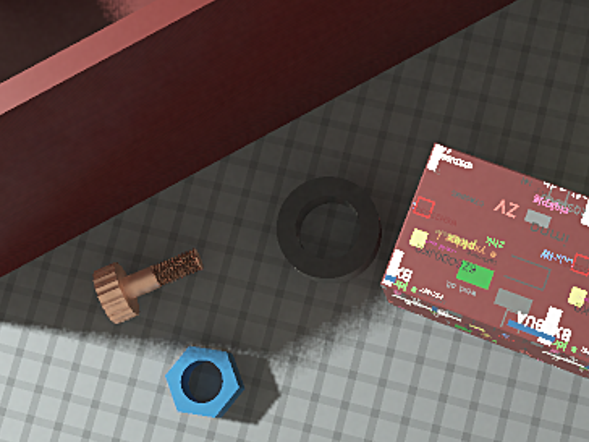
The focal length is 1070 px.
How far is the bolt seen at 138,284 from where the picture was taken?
53 cm.
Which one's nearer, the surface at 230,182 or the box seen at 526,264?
The box seen at 526,264.
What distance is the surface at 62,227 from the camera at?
54 cm.
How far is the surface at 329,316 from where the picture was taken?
54 cm.
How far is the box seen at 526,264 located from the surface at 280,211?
13 cm.
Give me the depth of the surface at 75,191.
50 cm.
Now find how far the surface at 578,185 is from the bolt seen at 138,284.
22 cm.
